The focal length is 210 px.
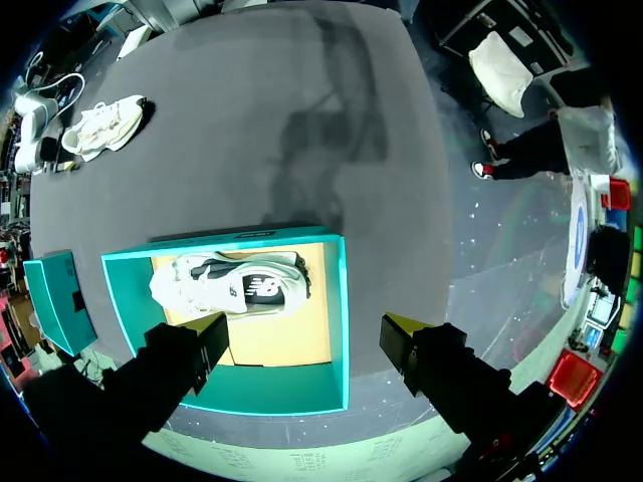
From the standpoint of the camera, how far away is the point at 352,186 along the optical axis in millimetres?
365

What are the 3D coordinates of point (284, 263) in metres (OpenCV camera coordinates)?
(-0.045, 0.037, 0.330)

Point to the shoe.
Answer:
(101, 125)

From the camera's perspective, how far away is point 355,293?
0.392 metres

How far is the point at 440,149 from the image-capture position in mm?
369

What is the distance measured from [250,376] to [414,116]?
63.8 cm

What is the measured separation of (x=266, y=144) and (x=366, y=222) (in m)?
0.227

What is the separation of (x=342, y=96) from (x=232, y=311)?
1.385 feet

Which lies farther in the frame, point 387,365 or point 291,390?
point 387,365

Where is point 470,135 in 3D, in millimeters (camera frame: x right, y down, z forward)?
(1157, -776, 1105)

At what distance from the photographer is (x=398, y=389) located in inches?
49.49

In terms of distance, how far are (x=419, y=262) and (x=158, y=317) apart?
561 mm

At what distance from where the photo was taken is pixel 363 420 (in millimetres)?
1289

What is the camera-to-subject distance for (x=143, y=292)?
308 mm

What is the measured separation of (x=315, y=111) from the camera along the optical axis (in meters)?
0.341

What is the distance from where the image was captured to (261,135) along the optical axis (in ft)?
1.115

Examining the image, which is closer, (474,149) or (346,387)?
(346,387)

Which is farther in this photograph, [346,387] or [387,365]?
[387,365]
